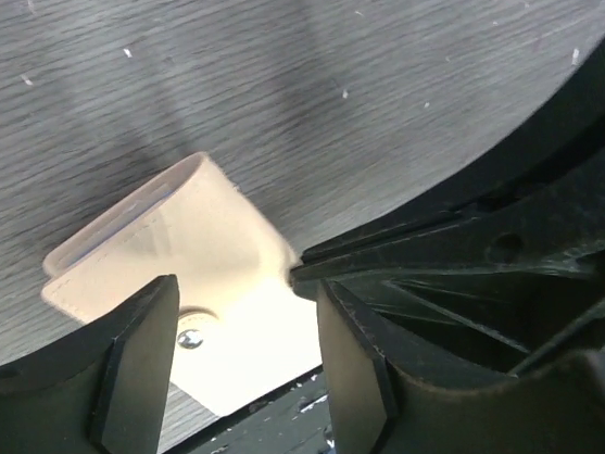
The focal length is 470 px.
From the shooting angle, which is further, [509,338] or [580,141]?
[509,338]

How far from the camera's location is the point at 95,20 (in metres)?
0.15

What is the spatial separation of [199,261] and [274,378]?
3.07 inches

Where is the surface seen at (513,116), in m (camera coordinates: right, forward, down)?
(0.115, 0.272, -0.061)

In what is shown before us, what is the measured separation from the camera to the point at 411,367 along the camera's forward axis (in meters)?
0.08

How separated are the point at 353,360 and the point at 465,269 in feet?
0.17

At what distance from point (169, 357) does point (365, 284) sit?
7.0cm

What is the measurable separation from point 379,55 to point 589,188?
0.13 metres

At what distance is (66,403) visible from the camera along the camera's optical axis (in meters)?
0.06

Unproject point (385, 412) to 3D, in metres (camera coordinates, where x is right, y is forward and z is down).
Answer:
(0.012, 0.072, 0.028)

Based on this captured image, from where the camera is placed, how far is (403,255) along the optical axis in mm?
148

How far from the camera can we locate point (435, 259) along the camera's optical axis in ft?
0.46

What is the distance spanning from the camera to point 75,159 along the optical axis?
160mm

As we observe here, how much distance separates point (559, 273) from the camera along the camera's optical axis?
0.399ft

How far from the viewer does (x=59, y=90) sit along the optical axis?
0.15 meters

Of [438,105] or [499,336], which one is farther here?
[438,105]

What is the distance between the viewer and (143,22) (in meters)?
0.16

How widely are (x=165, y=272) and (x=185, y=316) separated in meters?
0.02

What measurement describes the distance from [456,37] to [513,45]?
41 millimetres

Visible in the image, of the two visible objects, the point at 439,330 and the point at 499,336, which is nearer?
the point at 499,336

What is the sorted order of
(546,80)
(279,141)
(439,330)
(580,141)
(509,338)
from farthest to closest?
(546,80) → (279,141) → (439,330) → (509,338) → (580,141)

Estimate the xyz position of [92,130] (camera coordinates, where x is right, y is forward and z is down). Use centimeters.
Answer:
(-7.4, 16.0, -3.4)

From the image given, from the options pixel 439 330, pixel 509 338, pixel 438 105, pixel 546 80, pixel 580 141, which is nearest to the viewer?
pixel 580 141
